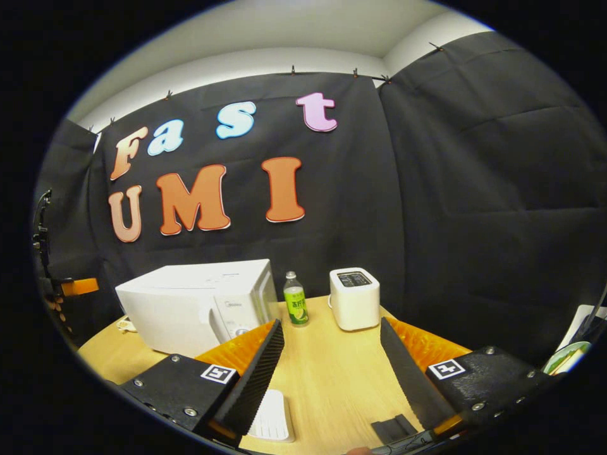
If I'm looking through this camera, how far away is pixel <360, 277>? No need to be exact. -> It's about 22 inches away.
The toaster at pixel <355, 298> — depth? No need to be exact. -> Around 19 inches.
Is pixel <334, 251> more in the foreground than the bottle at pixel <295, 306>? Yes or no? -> No
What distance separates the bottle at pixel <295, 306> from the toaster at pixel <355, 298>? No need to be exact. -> Straight line: 7 inches.
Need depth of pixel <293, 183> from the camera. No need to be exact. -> Roughly 33 inches from the viewpoint.
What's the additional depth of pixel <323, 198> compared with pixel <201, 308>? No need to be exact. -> Pixel <323, 198> is 20 inches farther back.
